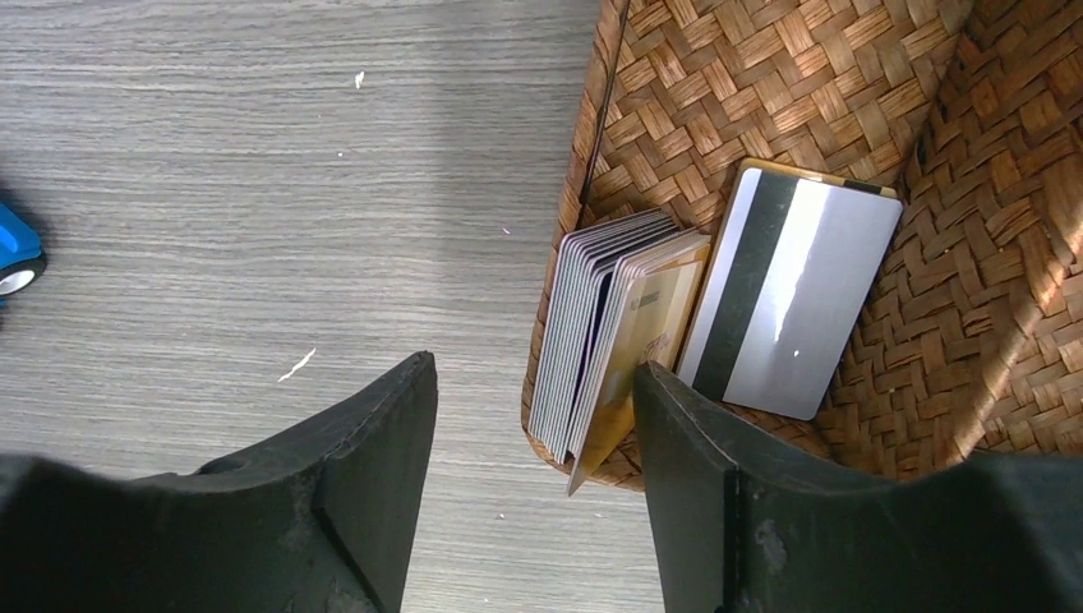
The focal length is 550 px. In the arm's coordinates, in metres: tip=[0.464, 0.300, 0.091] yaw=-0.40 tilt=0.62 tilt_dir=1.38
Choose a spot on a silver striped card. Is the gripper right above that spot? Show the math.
Silver striped card: pixel (792, 287)
Where the gripper would land: (533, 370)
Error right in the picture ≈ 0.082 m
Error up in the picture ≈ 0.012 m
Picture right, in the arm's axes = (cos(yaw), sin(yaw)) = (cos(-0.40), sin(-0.40)) = (0.921, -0.389)
Picture up, in the arm's axes = (-sin(yaw), cos(yaw)) = (0.389, 0.921)
Move = error right × picture right + error up × picture up = 0.082 × (0.921, -0.389) + 0.012 × (0.389, 0.921) = (0.080, -0.021) m
New position = tip + move = (0.464, 0.300) + (0.080, -0.021) = (0.544, 0.279) m
Length of the move = √(0.080² + (-0.021)²) = 0.083 m
Lined up (within 0.02 m)? 0.083 ≥ 0.02, so no
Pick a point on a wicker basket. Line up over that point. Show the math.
Wicker basket: pixel (768, 88)
Where the gripper would land: (533, 370)
Error right in the picture ≈ 0.069 m
Error up in the picture ≈ 0.078 m
Picture right, in the arm's axes = (cos(yaw), sin(yaw)) = (cos(-0.40), sin(-0.40)) = (0.921, -0.389)
Picture up, in the arm's axes = (-sin(yaw), cos(yaw)) = (0.389, 0.921)
Move = error right × picture right + error up × picture up = 0.069 × (0.921, -0.389) + 0.078 × (0.389, 0.921) = (0.094, 0.045) m
New position = tip + move = (0.464, 0.300) + (0.094, 0.045) = (0.558, 0.345) m
Length of the move = √(0.094² + 0.045²) = 0.104 m
Already lined up (within 0.02 m)? 0.104 ≥ 0.02, so no
